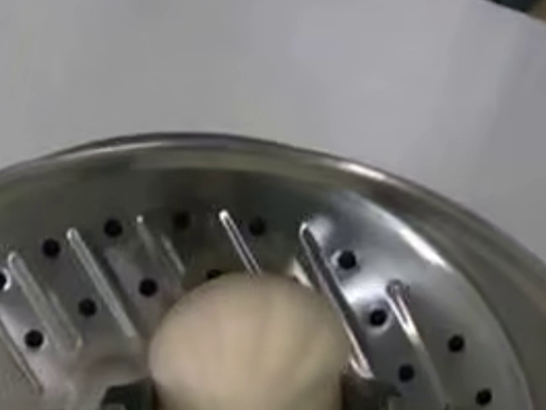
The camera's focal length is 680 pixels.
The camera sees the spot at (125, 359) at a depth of 247mm.
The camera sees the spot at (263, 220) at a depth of 250mm.
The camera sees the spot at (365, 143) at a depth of 401mm.
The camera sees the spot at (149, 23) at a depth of 378mm.
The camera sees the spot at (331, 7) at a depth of 390mm.
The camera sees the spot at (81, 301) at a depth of 242mm.
